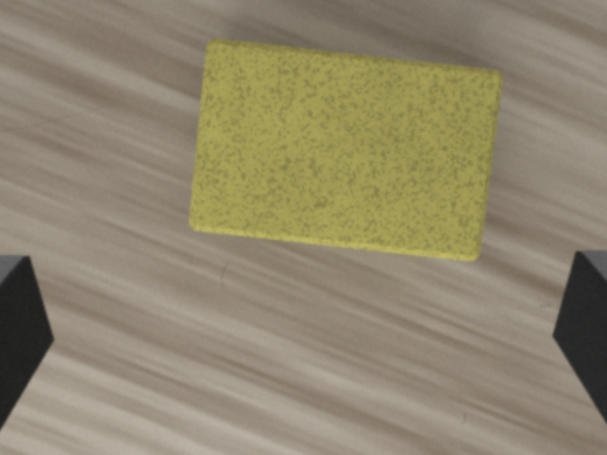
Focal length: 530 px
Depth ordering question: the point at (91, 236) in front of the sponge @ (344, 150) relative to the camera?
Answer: no
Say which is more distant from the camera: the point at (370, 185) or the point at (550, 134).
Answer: the point at (550, 134)
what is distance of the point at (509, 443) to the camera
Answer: 201 millimetres
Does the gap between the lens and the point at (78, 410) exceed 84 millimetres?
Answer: yes
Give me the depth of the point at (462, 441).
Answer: 201 millimetres
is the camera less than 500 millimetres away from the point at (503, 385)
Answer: yes
